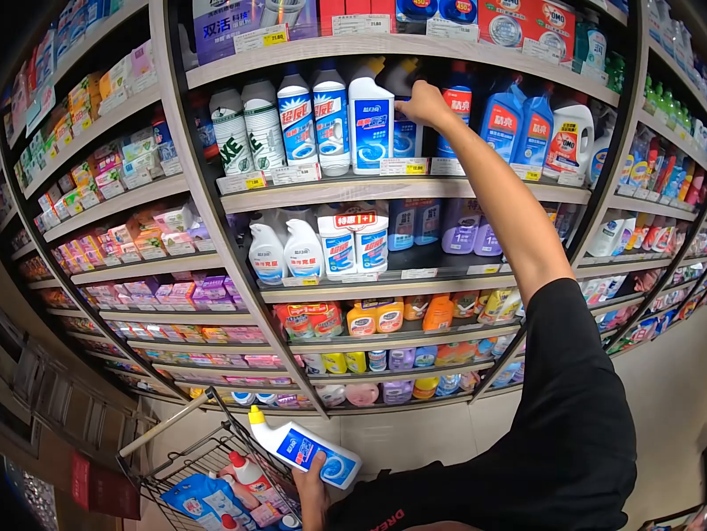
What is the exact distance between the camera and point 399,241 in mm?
775

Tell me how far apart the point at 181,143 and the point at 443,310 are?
32.93 inches

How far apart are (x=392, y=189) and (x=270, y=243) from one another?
32.8 centimetres

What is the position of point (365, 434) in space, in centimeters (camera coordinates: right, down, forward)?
(5.4, 99.1, 138.5)

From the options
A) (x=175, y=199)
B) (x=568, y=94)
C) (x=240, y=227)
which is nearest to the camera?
(x=568, y=94)

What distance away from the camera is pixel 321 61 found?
38.3cm

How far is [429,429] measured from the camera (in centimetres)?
135.3

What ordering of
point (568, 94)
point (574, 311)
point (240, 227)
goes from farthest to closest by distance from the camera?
point (240, 227)
point (568, 94)
point (574, 311)

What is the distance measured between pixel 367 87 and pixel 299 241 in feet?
1.24

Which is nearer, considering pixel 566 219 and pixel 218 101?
pixel 218 101

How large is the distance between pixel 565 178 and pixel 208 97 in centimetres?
80.6

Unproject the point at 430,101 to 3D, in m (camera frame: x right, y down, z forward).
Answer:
(0.118, -0.262, 0.365)

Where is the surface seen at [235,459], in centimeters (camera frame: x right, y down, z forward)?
(-38.4, 59.5, 63.2)

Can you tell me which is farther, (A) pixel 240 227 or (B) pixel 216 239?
(A) pixel 240 227

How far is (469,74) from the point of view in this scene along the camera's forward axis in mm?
545

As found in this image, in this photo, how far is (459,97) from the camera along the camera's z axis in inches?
16.09

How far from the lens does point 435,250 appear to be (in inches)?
31.20

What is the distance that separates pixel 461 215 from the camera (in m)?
0.68

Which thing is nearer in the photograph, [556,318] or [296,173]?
[556,318]

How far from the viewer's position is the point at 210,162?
1.592 ft

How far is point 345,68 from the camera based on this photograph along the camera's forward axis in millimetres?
392

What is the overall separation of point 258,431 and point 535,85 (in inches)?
33.61

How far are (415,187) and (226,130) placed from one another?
0.40 metres
